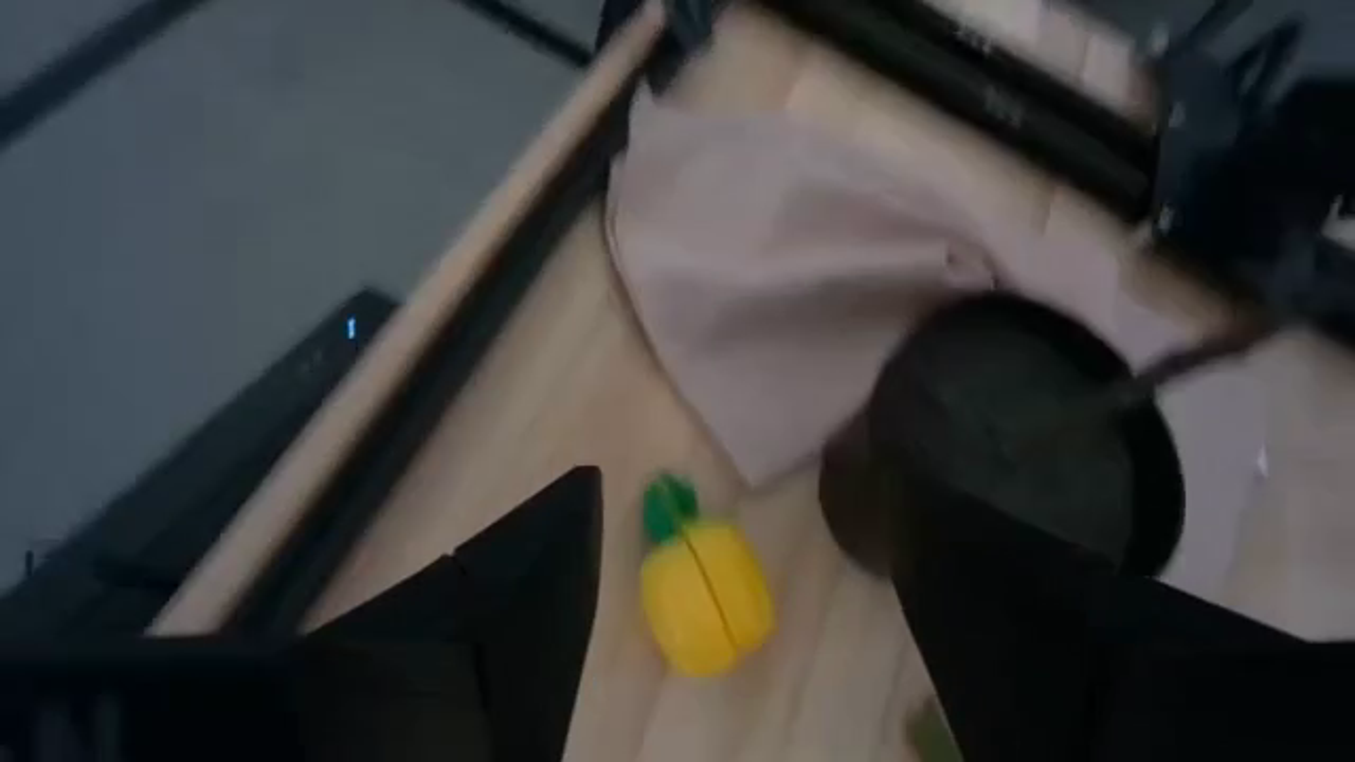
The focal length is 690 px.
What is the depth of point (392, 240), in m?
1.232
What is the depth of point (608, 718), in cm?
25.7
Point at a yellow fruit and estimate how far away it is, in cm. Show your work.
Position in the image: (703, 589)
Endpoints: (660, 478), (733, 668)
Size in the image = sqrt((733 - 660)^2 + (668 - 478)^2) = 204 px
Actual size: about 7.5 cm
Distance = focal length * actual size / size in the image = 690 * 7.5 / 204 = 25.4 cm
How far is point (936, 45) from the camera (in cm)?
45.4
